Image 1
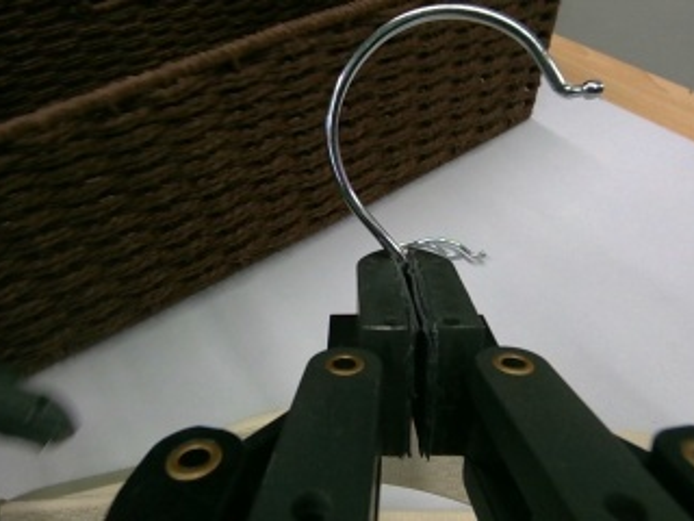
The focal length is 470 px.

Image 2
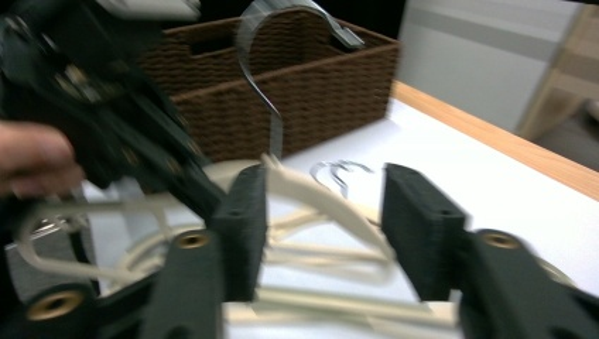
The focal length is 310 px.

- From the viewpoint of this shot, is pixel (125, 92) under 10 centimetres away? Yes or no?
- No.
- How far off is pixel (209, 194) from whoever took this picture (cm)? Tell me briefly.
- Around 17.9 centimetres.
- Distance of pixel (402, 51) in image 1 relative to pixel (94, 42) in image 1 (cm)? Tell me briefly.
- approx 28.3 centimetres
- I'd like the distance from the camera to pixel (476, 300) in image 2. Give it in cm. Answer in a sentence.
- The camera is 6.4 centimetres from pixel (476, 300) in image 2.
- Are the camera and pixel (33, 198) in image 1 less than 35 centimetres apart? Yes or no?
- Yes.
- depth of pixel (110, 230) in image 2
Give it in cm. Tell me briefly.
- 33.2 centimetres, roughly.
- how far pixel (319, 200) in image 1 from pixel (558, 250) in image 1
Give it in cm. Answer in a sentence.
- I get 13.9 centimetres.
